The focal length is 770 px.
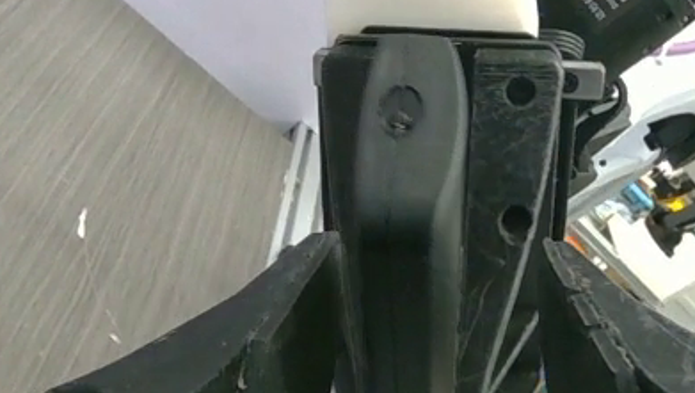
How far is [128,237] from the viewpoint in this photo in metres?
0.595

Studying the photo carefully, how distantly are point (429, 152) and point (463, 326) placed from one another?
0.072m

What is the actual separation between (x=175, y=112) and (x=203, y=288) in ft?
0.618

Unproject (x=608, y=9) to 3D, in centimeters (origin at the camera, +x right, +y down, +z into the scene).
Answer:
(9.1, -6.5, 25.6)

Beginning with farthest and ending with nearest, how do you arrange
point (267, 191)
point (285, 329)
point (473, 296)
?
1. point (267, 191)
2. point (473, 296)
3. point (285, 329)

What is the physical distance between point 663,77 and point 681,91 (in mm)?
29

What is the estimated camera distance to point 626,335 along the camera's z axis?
0.089m

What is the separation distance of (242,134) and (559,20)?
1.824 ft

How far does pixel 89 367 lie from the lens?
507mm

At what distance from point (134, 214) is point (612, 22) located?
1.456 ft

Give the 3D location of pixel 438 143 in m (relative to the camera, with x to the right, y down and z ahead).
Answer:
(0.014, -0.008, 0.119)

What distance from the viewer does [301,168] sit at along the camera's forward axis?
0.834 metres

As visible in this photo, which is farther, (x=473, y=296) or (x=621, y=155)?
(x=621, y=155)

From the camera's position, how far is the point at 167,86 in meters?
0.743

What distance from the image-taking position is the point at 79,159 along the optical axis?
60.4cm

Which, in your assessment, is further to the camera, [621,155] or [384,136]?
[621,155]

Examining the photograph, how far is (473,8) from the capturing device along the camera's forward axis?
0.643ft

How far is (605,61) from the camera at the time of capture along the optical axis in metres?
0.267

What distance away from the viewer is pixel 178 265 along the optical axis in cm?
61.5

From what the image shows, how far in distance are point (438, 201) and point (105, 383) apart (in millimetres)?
55

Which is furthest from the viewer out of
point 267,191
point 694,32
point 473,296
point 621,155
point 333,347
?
point 267,191

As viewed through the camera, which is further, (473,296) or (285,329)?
(473,296)

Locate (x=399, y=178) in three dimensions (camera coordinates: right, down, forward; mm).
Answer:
(8, -3, 118)
